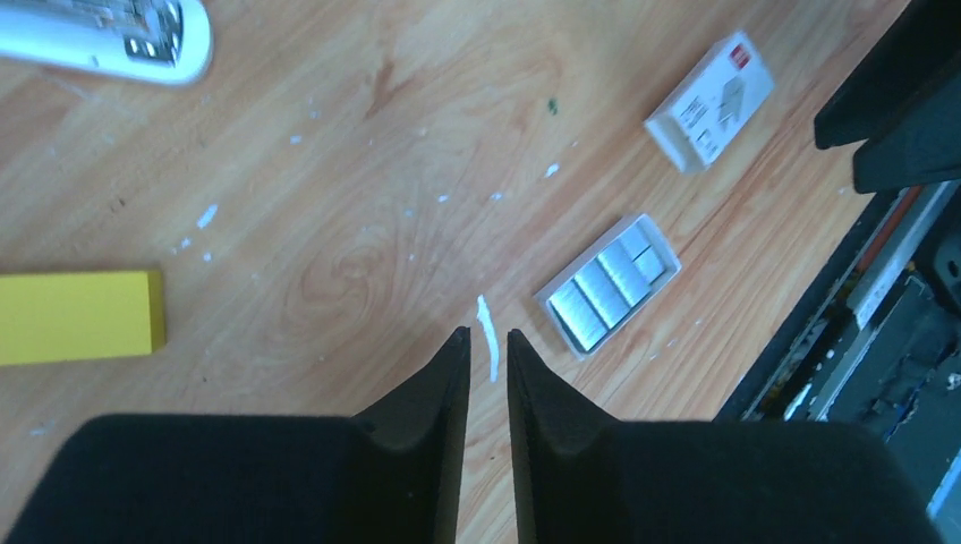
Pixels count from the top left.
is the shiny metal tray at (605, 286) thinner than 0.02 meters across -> nope
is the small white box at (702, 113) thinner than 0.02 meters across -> nope
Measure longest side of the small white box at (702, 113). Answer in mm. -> ~58 millimeters
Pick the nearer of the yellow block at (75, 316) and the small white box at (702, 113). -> the yellow block
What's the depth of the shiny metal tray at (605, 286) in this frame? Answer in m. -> ~0.191 meters
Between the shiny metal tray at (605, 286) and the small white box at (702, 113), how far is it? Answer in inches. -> ~3.2 inches
